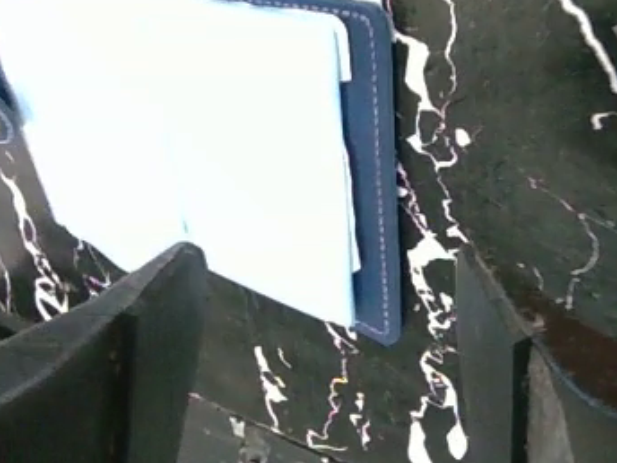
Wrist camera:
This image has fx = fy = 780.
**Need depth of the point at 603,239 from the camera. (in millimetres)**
180 millimetres

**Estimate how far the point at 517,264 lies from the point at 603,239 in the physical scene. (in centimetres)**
2.6 centimetres

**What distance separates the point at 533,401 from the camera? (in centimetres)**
8.7 centimetres

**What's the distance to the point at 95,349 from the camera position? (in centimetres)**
9.6 centimetres

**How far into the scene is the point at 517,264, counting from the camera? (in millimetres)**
199 millimetres

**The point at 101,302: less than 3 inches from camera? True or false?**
False

